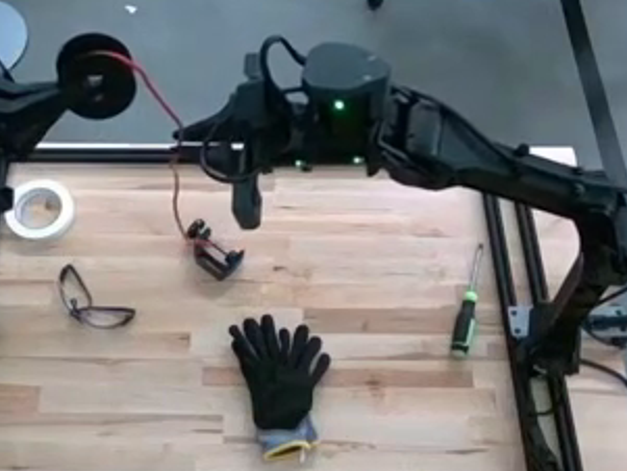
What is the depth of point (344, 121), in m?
0.605
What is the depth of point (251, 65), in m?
0.685
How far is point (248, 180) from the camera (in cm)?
64.6
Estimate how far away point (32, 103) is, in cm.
56.0
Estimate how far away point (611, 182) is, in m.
0.644
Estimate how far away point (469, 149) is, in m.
0.631
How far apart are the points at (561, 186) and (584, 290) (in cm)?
20.2
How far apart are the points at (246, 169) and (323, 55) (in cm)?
13.5
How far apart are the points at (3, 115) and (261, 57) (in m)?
0.276
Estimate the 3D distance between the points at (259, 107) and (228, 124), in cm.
9.0
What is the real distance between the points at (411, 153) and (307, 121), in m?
0.106
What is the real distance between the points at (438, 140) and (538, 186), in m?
0.107
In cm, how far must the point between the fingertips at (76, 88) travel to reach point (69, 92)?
0.8
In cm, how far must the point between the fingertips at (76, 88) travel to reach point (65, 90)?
1.1
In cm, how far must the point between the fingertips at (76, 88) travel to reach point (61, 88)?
1.3
